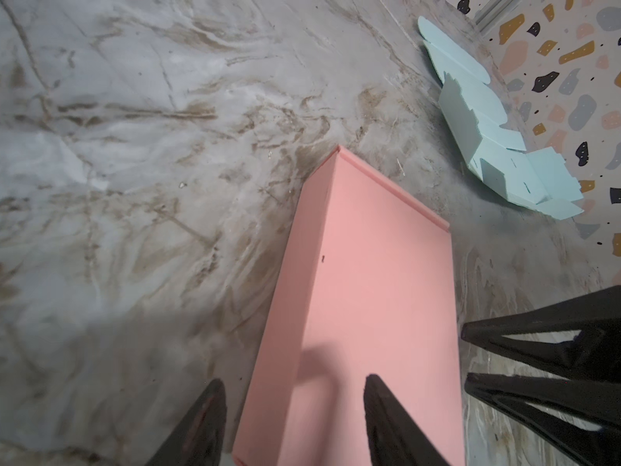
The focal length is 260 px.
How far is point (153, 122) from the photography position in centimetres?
14.4

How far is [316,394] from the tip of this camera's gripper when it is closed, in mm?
11

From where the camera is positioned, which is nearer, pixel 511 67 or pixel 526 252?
pixel 526 252

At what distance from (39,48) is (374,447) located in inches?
8.63

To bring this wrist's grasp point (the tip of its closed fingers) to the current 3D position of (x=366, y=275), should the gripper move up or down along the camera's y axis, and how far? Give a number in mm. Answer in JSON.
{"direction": "up", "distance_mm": 34}

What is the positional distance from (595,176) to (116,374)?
2.657 feet

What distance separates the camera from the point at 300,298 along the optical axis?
11.9 centimetres

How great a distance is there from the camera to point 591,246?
0.571 m

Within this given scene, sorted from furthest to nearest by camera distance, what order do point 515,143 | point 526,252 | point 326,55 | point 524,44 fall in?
point 524,44, point 515,143, point 526,252, point 326,55

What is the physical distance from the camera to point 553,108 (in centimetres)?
61.0

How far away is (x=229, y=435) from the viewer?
11.3 centimetres

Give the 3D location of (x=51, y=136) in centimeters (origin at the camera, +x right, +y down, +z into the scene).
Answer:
(-11.9, -4.1, 11.5)

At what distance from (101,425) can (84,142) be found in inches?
4.61

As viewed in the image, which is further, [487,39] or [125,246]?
[487,39]

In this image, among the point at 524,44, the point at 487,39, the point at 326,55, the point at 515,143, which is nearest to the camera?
the point at 326,55

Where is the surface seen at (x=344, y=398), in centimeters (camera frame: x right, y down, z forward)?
(1.3, 6.2, 10.4)

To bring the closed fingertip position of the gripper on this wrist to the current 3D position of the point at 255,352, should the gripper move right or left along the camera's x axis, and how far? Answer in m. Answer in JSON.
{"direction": "left", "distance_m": 0.022}

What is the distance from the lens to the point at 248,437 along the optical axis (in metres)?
0.104

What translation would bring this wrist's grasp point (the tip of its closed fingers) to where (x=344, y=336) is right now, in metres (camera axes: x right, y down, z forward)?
(0.021, -0.012, 0.023)

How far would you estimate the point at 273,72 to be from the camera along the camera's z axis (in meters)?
0.214

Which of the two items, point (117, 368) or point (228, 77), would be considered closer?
point (117, 368)

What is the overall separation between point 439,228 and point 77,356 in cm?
20.8

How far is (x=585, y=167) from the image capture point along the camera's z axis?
57.6cm

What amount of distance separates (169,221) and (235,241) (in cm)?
3.6

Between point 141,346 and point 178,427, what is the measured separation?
0.178 feet

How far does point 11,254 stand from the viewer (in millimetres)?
94

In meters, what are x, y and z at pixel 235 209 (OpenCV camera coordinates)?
(-0.045, -0.012, 0.153)
